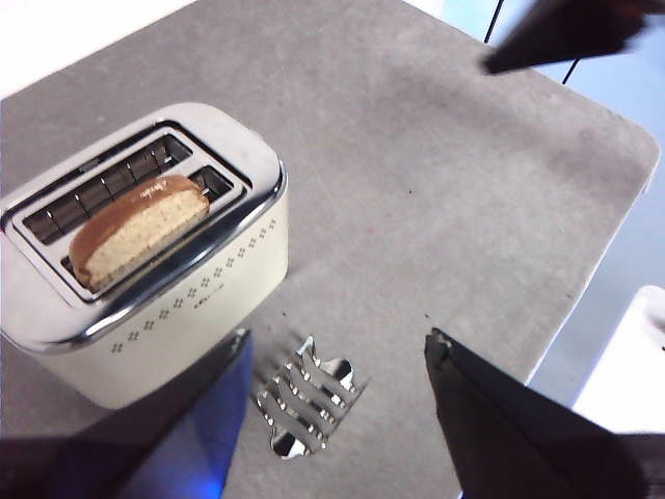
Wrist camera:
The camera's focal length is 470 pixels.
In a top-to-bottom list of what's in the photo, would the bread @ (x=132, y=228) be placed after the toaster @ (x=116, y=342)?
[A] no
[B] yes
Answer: [A] no
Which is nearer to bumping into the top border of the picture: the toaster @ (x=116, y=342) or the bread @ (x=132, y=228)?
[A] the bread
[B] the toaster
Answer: [A] the bread
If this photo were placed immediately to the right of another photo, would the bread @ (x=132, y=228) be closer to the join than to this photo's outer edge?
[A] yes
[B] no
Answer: [A] yes
